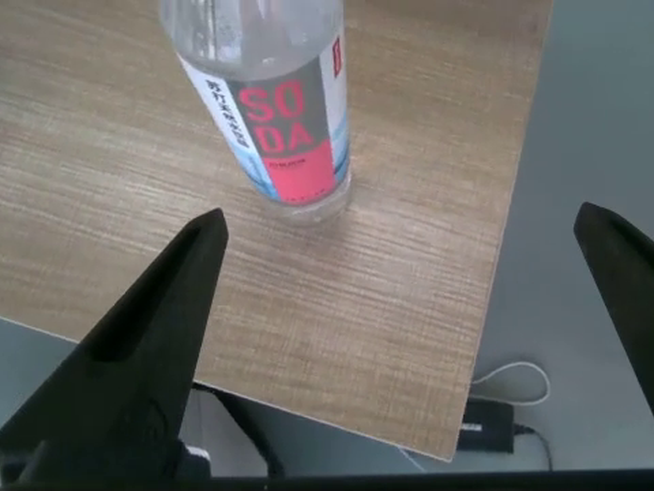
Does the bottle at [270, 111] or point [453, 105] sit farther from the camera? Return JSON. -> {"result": "point [453, 105]"}
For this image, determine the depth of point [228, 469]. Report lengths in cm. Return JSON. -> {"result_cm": 74.7}
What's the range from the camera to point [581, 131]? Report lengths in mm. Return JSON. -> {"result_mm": 1066}
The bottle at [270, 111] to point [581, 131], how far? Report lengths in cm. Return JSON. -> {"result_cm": 114.8}
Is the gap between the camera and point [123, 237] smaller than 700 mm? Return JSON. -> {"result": true}
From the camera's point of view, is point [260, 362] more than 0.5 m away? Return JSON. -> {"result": false}
